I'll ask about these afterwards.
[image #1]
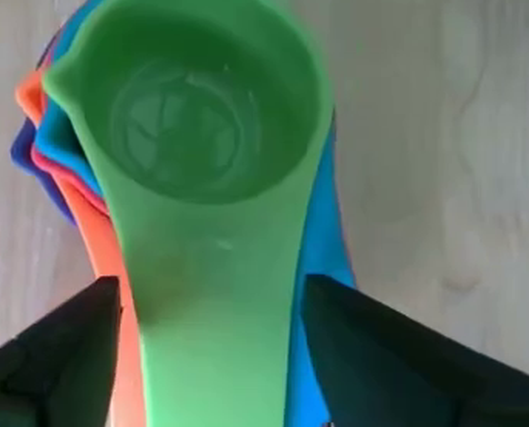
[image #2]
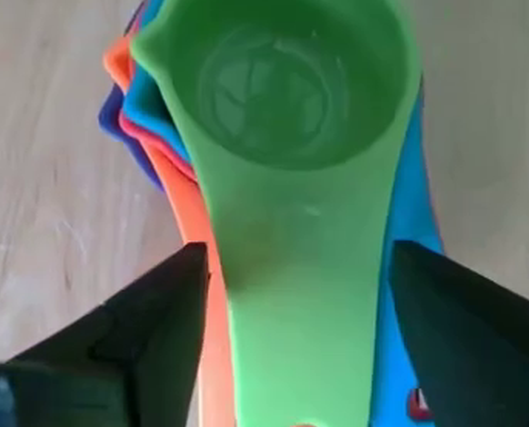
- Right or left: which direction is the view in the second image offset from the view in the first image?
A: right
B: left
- B
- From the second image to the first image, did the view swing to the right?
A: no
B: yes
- B
